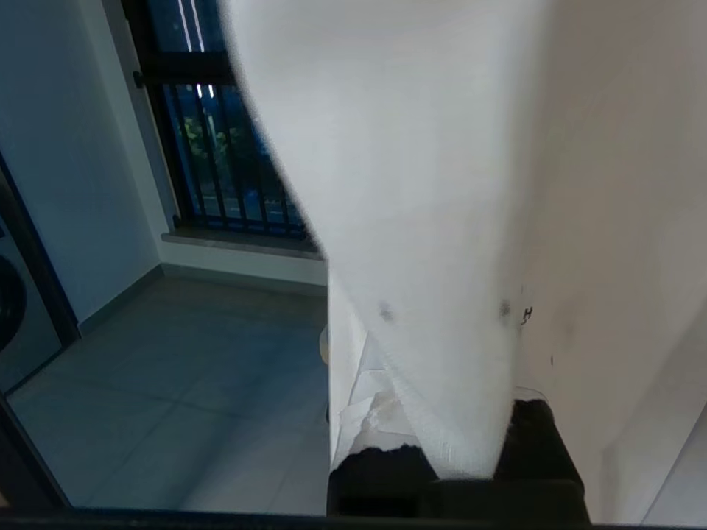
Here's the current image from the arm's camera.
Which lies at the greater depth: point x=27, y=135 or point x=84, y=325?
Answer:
Between point x=27, y=135 and point x=84, y=325, the more distant from the lens is point x=84, y=325.
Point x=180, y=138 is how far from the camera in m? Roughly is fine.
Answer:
The z-distance from the camera to point x=180, y=138 is 2.4 metres.
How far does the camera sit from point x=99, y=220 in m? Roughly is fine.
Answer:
Relative to the camera, point x=99, y=220 sits at a depth of 2.3 metres.
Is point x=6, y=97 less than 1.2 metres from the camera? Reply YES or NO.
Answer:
NO
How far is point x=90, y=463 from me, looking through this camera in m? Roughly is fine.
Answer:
The camera sees point x=90, y=463 at a depth of 1.7 metres.
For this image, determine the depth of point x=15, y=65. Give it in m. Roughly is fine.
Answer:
Seen from the camera, point x=15, y=65 lies at a depth of 1.9 metres.
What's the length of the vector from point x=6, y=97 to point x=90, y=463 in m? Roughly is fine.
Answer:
As the crow flies, point x=6, y=97 to point x=90, y=463 is 1.4 metres.
